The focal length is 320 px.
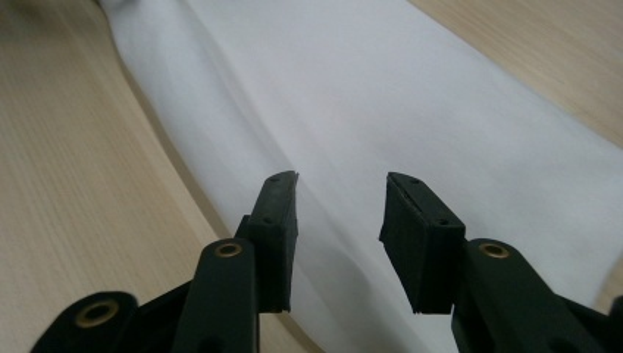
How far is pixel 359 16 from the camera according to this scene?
22.2 cm

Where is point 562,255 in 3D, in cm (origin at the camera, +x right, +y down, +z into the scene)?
(11.9, 3.7, 15.0)

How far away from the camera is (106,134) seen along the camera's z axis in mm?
160

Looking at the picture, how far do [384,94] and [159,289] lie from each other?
0.152m

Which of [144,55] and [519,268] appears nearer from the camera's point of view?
[519,268]

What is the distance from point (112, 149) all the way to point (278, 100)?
8.8cm

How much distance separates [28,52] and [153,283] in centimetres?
16.0

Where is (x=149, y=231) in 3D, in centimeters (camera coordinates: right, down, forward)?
(-7.0, 2.4, 13.8)

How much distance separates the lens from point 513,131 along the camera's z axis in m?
0.185

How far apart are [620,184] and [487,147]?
7.4cm

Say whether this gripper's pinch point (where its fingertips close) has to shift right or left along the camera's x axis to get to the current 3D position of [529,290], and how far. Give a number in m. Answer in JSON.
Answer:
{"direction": "right", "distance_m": 0.030}

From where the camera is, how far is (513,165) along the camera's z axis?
0.173 m

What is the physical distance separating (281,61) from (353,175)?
0.286 feet

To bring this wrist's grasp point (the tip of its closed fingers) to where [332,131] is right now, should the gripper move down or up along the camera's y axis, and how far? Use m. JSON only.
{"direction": "up", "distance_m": 0.031}

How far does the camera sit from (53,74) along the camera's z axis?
0.176 meters

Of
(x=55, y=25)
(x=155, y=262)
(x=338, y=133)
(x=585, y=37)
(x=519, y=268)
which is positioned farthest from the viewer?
(x=585, y=37)

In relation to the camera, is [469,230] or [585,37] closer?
[469,230]

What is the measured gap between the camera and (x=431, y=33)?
0.222 meters

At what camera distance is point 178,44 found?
0.639 ft

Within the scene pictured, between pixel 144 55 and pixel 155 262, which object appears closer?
pixel 155 262

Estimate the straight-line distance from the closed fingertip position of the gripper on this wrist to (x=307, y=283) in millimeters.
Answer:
44

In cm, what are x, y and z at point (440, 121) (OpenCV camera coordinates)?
(7.4, -3.2, 18.3)

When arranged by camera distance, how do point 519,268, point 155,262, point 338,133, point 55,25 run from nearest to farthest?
1. point 519,268
2. point 155,262
3. point 338,133
4. point 55,25

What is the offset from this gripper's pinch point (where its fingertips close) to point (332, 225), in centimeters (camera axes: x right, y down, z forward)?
(0.1, 1.6, 3.4)

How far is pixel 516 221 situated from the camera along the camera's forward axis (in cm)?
15.7

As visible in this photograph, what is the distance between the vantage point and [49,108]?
16.5cm

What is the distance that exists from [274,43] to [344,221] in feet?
0.407
